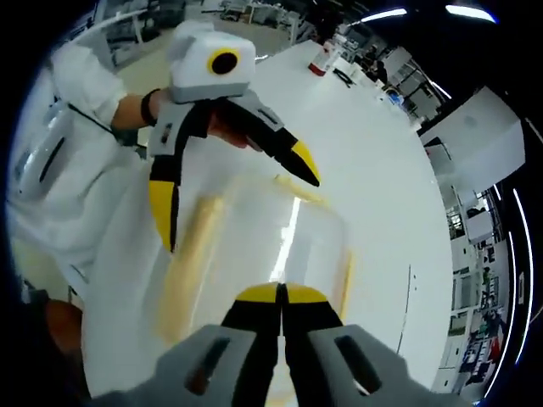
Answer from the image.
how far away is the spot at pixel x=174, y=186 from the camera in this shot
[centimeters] About 11.3 centimeters
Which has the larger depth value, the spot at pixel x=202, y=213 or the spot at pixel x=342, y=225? The spot at pixel x=342, y=225
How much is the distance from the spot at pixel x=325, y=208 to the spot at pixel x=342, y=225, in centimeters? About 4.3 centimeters
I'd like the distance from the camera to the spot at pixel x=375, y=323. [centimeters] About 24.3 centimeters
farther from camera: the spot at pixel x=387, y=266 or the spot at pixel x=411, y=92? The spot at pixel x=411, y=92
